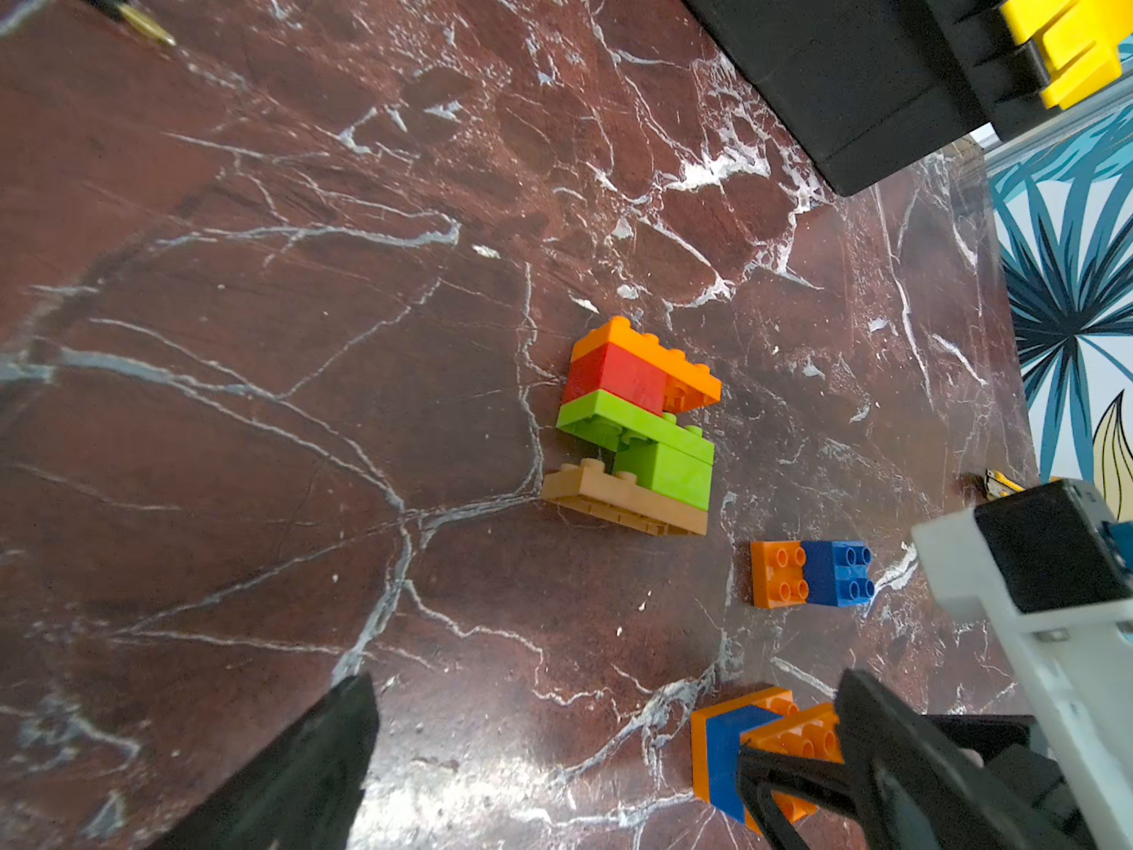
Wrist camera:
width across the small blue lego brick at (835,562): 3.5cm
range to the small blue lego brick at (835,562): 25.4cm
